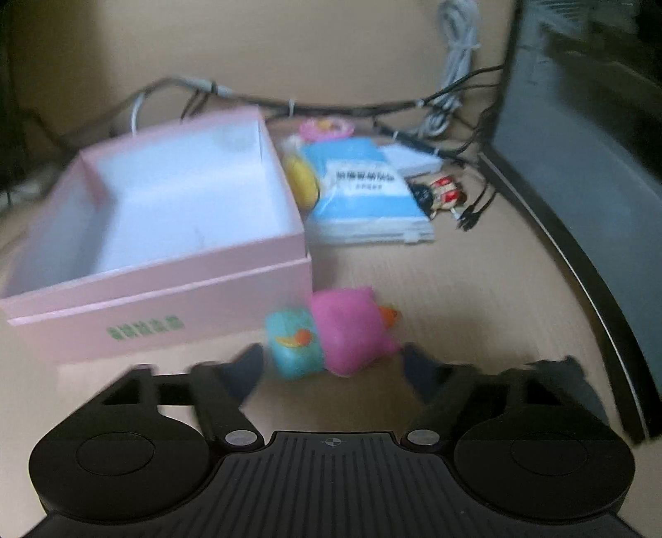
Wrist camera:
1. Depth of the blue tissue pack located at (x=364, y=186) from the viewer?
0.213 meters
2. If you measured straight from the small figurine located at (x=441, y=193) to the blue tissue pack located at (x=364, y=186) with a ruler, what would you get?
0.078 meters
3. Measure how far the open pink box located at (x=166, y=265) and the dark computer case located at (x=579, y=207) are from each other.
0.287 meters
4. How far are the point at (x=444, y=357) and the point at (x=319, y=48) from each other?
0.334 meters
